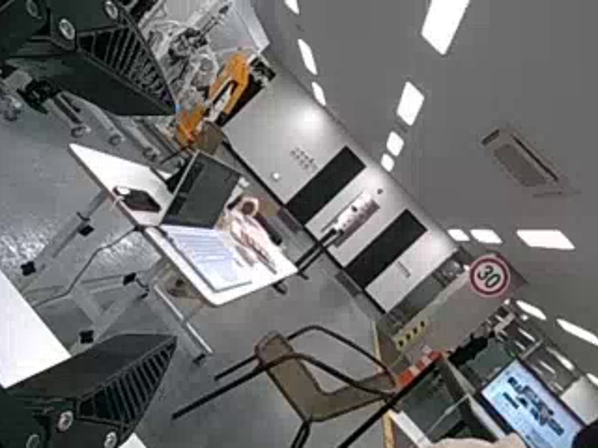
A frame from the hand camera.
Q: Please determine whether the point at column 219, row 170 is closer to the camera than the point at column 535, row 84. (yes/no)
A: yes
Q: Please determine whether the point at column 372, row 127 is closer to the camera than the point at column 247, row 353. (yes/no)
A: no
Q: Please determine whether the point at column 520, row 55 is closer to the camera than the point at column 561, row 245. (yes/no)
A: yes
Q: What's the depth to the point at column 492, row 178 (m)?
A: 4.82 metres
